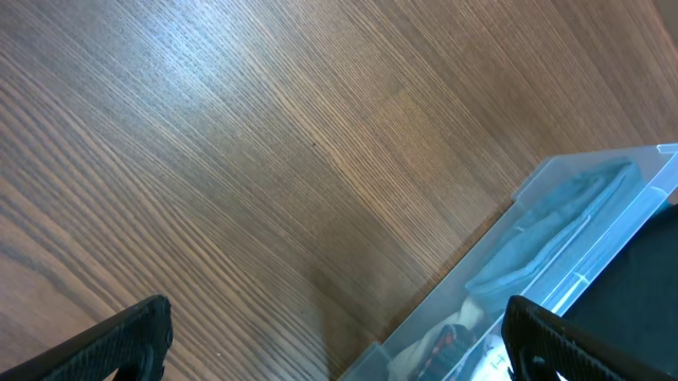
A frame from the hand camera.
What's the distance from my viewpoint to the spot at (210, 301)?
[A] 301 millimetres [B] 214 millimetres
A

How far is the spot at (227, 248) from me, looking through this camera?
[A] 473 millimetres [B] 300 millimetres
B

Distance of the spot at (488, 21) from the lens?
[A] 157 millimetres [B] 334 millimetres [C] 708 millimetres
B

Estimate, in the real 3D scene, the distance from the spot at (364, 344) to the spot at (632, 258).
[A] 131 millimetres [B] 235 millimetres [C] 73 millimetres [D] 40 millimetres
B

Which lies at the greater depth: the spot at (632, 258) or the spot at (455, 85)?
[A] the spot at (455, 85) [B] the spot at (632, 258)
A

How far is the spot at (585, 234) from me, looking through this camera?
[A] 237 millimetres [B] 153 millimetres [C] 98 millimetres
A

